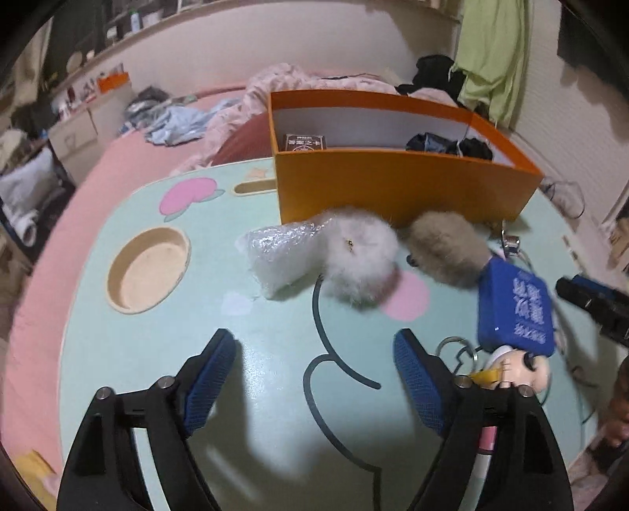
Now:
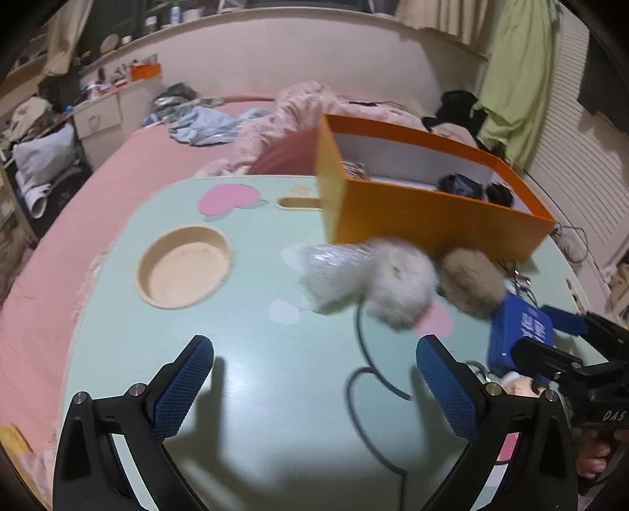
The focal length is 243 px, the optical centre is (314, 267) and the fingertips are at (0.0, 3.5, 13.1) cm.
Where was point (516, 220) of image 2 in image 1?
[496, 174]
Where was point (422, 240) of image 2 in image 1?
[388, 208]
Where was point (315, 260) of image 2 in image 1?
[256, 245]
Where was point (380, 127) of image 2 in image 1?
[339, 95]
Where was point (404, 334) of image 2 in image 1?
[369, 313]
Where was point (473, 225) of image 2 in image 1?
[447, 184]
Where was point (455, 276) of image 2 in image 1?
[425, 242]
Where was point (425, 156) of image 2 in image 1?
[392, 119]
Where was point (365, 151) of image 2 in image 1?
[323, 122]
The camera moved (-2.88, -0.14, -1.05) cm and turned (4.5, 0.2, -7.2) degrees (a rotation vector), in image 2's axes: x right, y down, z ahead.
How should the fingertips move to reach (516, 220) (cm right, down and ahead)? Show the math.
Match in image 1: (496, 174)
Lens distortion: too large to triangulate
Depth by eye: about 14.4 cm
Right of the camera: about 16.5 cm
Down from the camera: about -3.8 cm
From the fingertips = (right, down, depth) - fingertips = (16.5, -3.8, 14.4) - (0.0, 3.5, 13.1) = (16.5, -7.3, 1.3) cm
Is that point where the fingertips would close? no
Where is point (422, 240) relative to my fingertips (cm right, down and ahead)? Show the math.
Match in image 1: (388, 208)
Lens distortion: too large to triangulate
Depth by eye: about 15.6 cm
Right of the camera: about 7.5 cm
Down from the camera: about -1.9 cm
From the fingertips = (right, down, depth) - fingertips = (7.5, -1.9, 15.6) - (0.0, 3.5, 13.1) = (7.5, -5.4, 2.5) cm
Is that point where the fingertips would close? no
